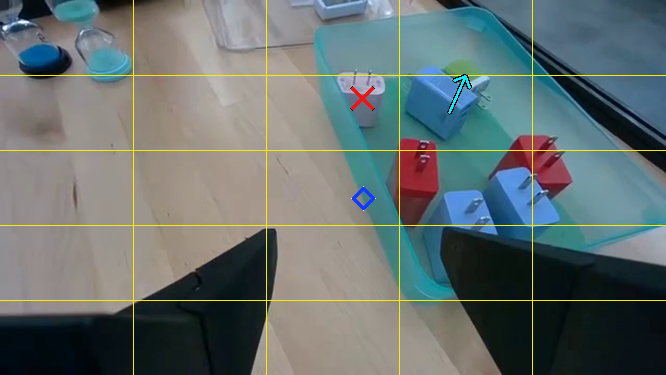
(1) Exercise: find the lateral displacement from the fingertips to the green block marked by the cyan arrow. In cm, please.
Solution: 12.1 to the right
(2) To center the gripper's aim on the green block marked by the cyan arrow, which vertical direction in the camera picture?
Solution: up
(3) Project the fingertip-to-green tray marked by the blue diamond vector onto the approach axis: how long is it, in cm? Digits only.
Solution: 17.5
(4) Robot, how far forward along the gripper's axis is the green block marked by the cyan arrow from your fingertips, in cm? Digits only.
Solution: 25.6
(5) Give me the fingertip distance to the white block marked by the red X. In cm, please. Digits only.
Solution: 21.7
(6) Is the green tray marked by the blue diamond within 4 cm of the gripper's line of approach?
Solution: no
